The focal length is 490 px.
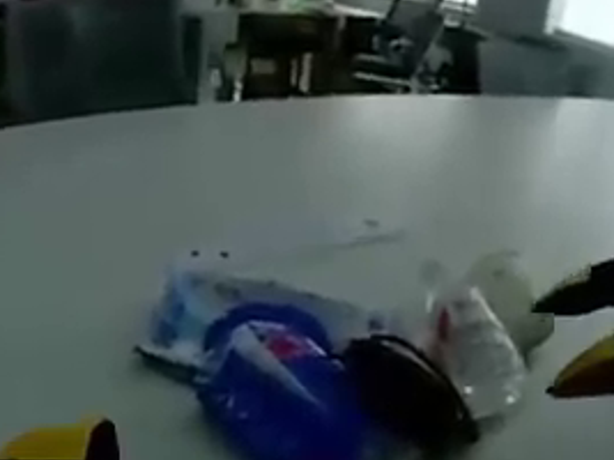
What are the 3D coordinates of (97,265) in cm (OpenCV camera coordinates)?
(-23.6, 4.2, 50.9)

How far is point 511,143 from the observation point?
79.7 centimetres

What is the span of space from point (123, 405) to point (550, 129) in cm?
88.1

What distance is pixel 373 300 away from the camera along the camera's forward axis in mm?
459

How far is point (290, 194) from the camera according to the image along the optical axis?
63.7cm

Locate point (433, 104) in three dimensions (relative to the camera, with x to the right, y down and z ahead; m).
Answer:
(0.258, -0.261, 0.969)

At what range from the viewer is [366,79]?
237.3cm

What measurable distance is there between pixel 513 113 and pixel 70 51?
103.1 cm

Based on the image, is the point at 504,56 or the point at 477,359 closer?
the point at 477,359

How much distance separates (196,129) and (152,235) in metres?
0.327

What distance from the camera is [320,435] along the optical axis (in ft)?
1.022

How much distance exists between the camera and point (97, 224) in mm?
578

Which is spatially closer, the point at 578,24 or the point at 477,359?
the point at 477,359

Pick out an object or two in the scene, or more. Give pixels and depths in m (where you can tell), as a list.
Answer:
- black cable coil (410, 385)
- clear bottle (474, 346)
- white table (31, 233): 0.557 m

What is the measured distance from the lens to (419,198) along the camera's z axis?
2.055 ft

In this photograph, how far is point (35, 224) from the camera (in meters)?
0.575

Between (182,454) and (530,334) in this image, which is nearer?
(182,454)

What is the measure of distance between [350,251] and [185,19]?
0.870m
